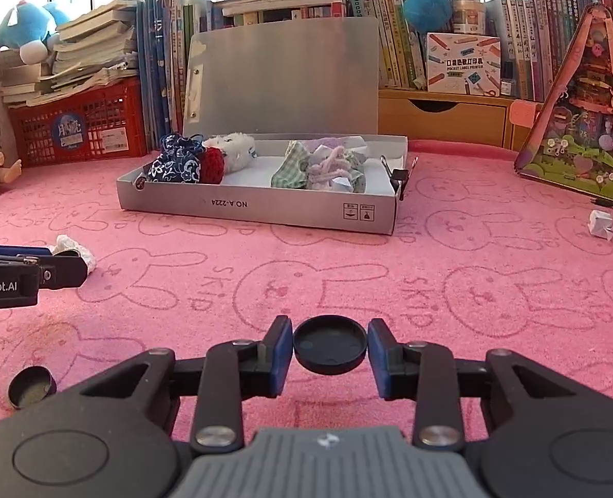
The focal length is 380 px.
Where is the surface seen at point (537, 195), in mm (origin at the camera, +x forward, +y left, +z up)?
(389, -271, 62)

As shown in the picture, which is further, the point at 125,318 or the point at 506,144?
the point at 506,144

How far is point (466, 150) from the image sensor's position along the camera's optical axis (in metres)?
0.527

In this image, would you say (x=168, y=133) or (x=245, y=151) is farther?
(x=168, y=133)

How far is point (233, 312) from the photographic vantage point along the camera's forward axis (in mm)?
237

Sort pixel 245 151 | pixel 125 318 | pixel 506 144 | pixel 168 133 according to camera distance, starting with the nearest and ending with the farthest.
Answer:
1. pixel 125 318
2. pixel 245 151
3. pixel 506 144
4. pixel 168 133

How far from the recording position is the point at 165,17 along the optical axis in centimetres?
52.9

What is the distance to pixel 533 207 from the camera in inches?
14.06

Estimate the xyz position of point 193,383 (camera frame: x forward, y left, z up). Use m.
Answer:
(0.089, 0.029, -0.034)

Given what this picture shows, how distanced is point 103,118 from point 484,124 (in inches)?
26.07

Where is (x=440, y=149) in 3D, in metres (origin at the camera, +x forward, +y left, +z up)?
(0.539, -0.200, 0.150)

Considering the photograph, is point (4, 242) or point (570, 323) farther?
point (4, 242)

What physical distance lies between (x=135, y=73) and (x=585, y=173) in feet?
2.329

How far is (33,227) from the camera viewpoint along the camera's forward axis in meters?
0.374

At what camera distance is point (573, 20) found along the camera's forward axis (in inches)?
17.12

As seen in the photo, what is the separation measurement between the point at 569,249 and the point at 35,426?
1.182 ft

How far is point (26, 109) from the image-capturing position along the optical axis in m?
0.624

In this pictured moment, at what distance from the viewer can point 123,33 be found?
0.536 meters

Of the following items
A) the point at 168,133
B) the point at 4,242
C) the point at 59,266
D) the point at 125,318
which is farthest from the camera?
the point at 168,133

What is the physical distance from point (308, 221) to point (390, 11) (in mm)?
439

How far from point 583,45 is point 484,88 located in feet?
0.657

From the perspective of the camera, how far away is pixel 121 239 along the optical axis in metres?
0.336

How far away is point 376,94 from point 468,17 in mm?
201
